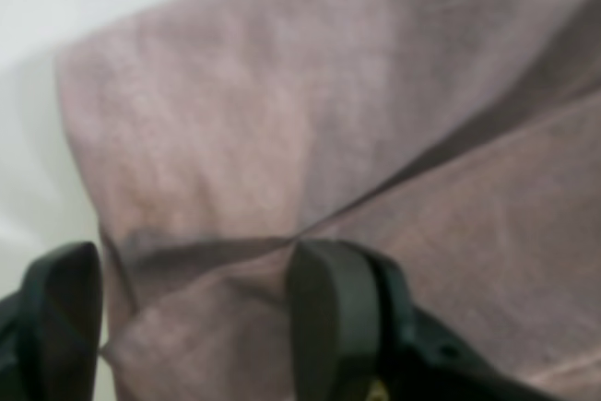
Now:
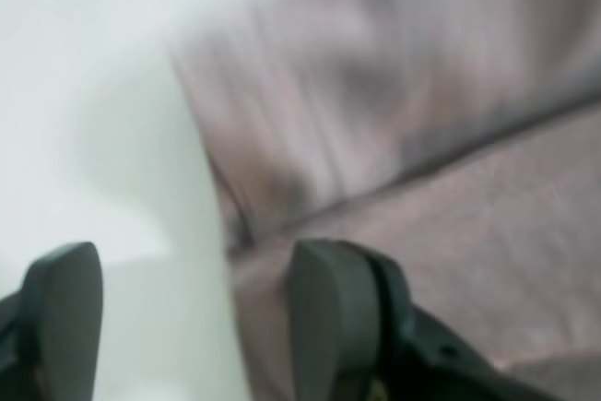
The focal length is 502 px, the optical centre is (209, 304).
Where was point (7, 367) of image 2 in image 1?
on the gripper
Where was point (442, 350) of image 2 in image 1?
on the gripper
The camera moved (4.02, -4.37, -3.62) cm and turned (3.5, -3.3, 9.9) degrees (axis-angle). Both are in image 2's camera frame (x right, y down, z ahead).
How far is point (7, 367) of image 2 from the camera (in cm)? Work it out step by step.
Same point in image 1: it moves with the camera, so can't triangulate
Depth by eye ≈ 8.1 cm
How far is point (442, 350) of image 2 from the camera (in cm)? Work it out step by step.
Same point in image 1: it moves with the camera, so can't triangulate
Depth by eye ≈ 8.1 cm
